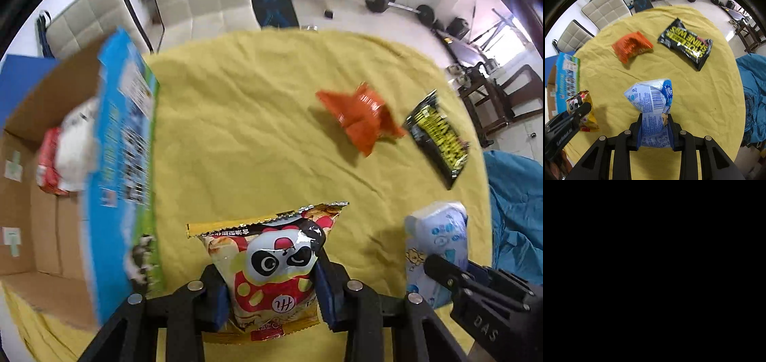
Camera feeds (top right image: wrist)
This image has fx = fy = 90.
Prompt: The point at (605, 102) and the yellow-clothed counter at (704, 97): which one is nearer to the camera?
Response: The yellow-clothed counter at (704, 97), it seems.

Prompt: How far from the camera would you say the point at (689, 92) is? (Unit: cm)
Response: It's about 14.2 centimeters away.

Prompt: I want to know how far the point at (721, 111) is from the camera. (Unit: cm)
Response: That's 12.6 centimeters.

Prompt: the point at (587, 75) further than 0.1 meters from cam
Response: Yes.

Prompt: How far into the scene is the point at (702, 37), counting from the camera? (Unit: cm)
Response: Looks like 14.5 centimeters.

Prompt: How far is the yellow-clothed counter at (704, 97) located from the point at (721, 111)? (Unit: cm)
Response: roughly 4.9 centimeters

